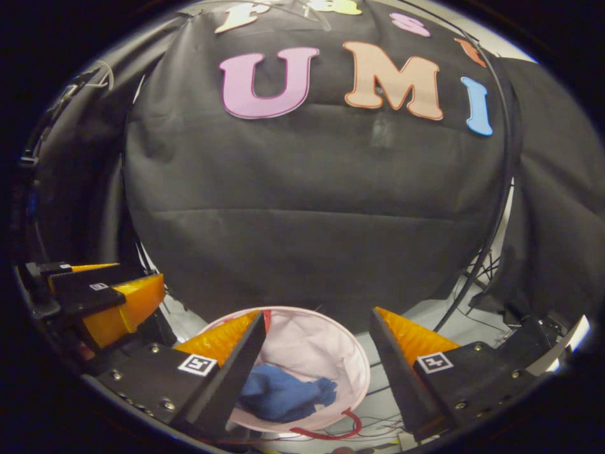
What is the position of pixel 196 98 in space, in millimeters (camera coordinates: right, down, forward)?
(-319, -423, 414)

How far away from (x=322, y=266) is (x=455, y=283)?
1.086 metres

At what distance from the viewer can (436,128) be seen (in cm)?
45.0

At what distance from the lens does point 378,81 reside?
0.394m

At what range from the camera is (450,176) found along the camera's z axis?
1.652ft

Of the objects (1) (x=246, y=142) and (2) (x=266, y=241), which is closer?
(1) (x=246, y=142)

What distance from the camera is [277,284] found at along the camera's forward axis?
2.070ft

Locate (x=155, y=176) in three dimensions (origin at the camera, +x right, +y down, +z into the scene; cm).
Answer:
(-43.1, -16.8, 46.0)

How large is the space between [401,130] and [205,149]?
0.542m

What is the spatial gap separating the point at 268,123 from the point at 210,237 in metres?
0.385

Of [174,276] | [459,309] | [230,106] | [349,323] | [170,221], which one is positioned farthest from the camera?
[459,309]

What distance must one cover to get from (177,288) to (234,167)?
55.6cm

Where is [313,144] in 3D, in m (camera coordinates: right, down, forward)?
(0.026, -0.239, 0.483)

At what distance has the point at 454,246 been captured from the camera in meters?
0.618

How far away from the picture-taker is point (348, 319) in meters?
0.767

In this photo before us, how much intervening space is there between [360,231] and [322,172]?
21.7 cm

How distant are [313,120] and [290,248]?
40.1cm

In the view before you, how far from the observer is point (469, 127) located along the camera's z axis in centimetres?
43.0

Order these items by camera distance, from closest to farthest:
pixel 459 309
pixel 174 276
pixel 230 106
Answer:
1. pixel 230 106
2. pixel 174 276
3. pixel 459 309

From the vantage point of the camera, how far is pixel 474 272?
306mm

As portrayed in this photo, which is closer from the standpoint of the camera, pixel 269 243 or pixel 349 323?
pixel 269 243

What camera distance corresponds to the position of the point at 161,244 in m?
0.538

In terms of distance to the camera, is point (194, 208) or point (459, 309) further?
point (459, 309)
